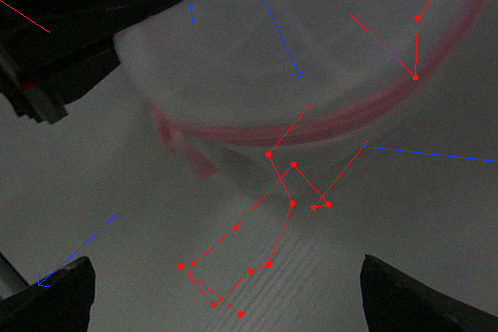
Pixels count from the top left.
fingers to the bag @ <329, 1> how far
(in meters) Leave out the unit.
0.115
